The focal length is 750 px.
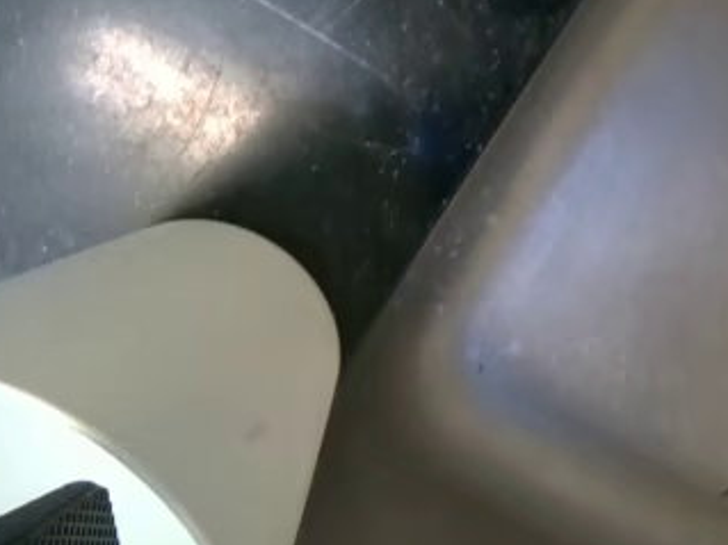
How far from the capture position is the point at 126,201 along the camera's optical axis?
16.8cm

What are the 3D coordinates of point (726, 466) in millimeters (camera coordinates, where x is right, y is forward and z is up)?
(85, 164, -46)

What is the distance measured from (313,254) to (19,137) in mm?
65

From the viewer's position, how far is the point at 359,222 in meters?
0.160

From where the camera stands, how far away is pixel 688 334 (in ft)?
0.506

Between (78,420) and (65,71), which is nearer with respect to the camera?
(78,420)

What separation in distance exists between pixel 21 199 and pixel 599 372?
0.430ft

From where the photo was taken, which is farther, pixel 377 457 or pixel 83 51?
pixel 377 457

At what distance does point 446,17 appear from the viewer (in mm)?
142

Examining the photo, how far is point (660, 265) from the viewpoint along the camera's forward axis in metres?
0.151

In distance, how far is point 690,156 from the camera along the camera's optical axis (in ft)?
0.468

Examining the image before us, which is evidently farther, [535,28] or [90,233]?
[90,233]

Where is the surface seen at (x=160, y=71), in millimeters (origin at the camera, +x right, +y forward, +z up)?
(-40, 157, 40)

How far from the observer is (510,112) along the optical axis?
5.75 inches

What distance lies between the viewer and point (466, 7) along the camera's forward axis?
0.140m

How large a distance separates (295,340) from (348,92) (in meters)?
0.050

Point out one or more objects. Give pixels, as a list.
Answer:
- white cup (183, 388)

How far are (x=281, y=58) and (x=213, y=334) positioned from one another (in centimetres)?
6.0
